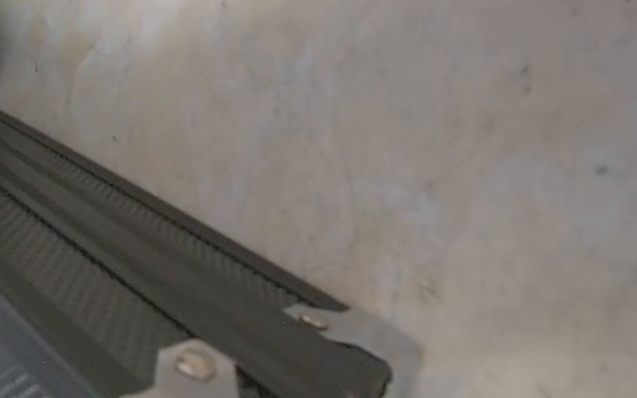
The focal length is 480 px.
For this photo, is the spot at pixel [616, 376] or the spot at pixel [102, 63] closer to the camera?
The spot at pixel [616, 376]

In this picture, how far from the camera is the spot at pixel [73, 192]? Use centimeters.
Roughly 11.7 cm

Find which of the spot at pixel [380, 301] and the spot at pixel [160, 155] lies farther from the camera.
The spot at pixel [160, 155]

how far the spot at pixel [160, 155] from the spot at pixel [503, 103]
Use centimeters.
Roughly 8.4 cm

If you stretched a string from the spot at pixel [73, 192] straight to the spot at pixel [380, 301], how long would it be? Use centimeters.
Roughly 8.0 cm

